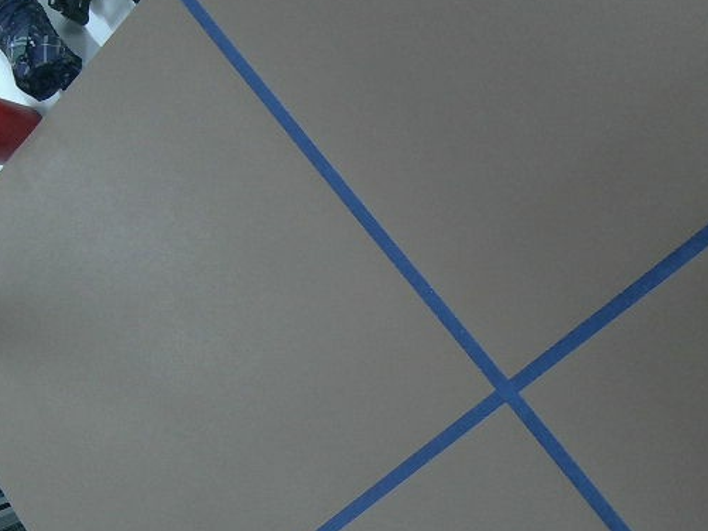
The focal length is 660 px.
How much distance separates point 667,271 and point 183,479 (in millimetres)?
376

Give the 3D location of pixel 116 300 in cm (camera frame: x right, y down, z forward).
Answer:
(-18.8, 2.8, 52.8)

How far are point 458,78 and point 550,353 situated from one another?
0.188m

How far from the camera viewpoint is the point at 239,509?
1.594ft

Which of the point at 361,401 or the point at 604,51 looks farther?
the point at 361,401

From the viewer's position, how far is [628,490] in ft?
1.283

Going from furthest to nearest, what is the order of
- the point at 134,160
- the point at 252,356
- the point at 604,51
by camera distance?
the point at 134,160
the point at 252,356
the point at 604,51

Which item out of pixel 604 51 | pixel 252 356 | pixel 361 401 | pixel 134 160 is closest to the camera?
pixel 604 51

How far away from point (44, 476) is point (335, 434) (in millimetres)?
269

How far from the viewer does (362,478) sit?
45.2cm

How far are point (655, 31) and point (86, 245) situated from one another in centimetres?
43.8

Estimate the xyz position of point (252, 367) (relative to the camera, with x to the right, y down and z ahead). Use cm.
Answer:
(-7.5, 7.6, 48.4)

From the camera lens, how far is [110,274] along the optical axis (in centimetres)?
53.0

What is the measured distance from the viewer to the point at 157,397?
1.681 feet

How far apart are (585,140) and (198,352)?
1.024 feet

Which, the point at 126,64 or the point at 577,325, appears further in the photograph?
the point at 126,64

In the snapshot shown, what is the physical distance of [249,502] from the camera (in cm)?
48.3

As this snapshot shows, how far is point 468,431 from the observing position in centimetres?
42.7

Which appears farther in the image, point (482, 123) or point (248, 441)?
point (248, 441)

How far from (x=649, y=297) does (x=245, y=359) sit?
11.02 inches

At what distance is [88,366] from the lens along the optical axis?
1.760ft

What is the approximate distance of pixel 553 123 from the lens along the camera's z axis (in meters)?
0.412

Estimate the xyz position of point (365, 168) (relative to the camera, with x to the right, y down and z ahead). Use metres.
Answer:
(0.008, -0.066, 0.456)
